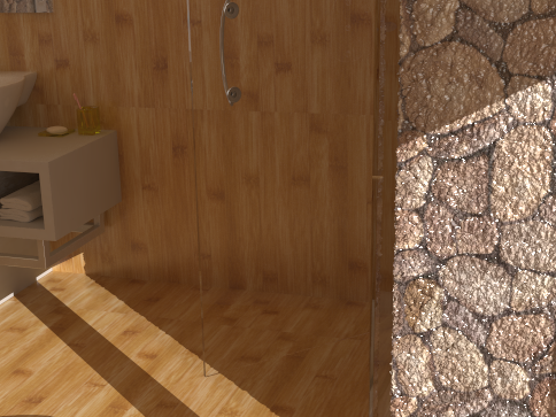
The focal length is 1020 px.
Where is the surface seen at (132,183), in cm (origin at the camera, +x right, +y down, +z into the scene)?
(-53, -9, 373)

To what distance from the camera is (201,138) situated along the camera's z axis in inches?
109

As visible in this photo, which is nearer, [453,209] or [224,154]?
[453,209]

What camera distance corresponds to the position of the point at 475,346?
216 centimetres

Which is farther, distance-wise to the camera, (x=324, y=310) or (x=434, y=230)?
(x=324, y=310)

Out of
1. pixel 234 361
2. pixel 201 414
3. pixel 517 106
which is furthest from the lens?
pixel 234 361

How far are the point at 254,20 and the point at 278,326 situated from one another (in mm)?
903

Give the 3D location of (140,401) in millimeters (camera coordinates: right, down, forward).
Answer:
(-391, 549, 2855)

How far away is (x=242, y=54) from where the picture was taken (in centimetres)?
277

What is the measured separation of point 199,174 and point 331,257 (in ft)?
1.79

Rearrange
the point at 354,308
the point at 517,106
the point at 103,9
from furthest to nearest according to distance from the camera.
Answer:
1. the point at 103,9
2. the point at 354,308
3. the point at 517,106

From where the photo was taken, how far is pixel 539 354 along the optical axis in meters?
2.13

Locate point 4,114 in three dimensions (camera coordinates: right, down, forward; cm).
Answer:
(-95, -33, 350)

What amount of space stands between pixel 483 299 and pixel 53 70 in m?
2.12

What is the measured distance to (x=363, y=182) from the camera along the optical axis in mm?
3096

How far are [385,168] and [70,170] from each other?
156 cm

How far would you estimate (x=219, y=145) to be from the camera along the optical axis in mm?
2799

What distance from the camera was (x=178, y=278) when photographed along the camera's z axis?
12.4 ft

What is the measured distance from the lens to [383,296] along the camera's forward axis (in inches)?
86.5

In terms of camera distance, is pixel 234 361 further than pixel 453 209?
Yes

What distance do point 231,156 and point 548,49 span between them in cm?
108

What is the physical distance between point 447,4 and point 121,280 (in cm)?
215

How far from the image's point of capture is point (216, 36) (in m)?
2.72
